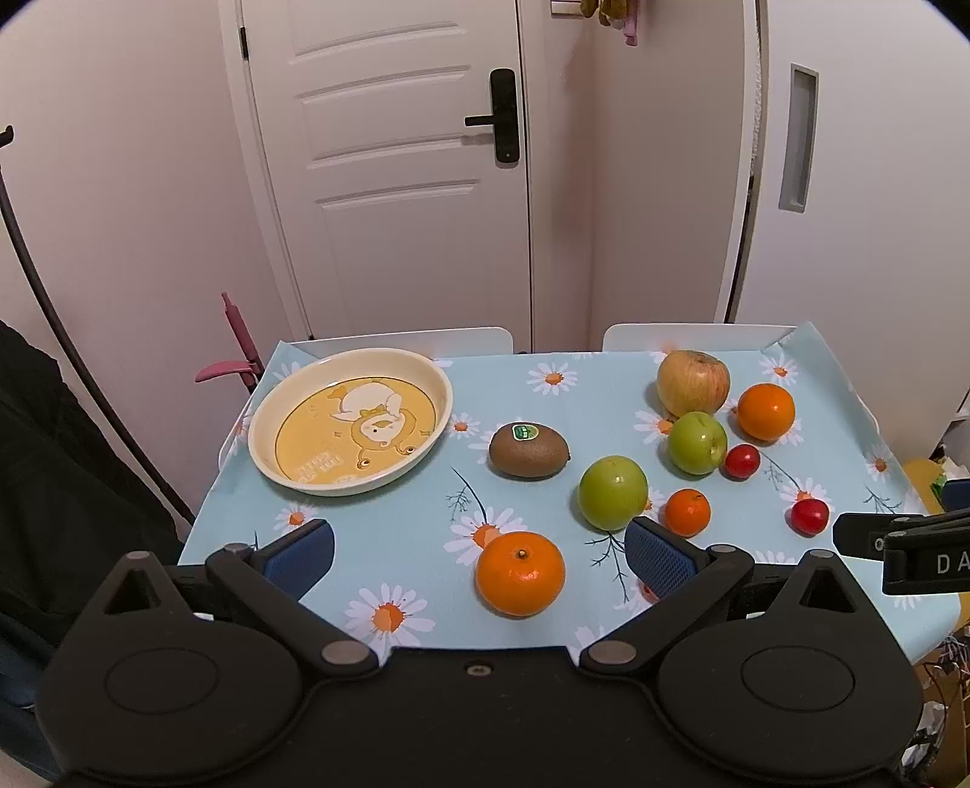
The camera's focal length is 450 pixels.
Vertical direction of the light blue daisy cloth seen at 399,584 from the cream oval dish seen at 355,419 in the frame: down
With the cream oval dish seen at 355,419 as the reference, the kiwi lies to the right in the picture.
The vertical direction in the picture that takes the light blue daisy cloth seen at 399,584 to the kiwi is up.
